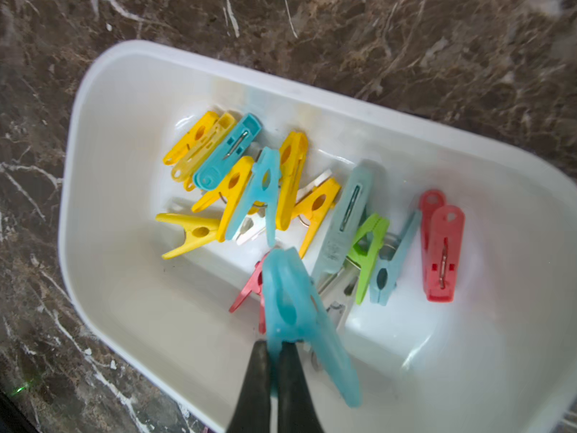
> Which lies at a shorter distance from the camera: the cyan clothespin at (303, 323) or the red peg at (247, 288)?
the cyan clothespin
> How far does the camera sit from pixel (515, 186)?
roughly 3 in
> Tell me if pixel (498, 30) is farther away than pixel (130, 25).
no
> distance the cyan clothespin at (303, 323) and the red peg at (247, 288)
roughly 4 in
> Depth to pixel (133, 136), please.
roughly 6 in
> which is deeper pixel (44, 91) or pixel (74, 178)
pixel (44, 91)
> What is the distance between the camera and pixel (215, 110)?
roughly 7 in
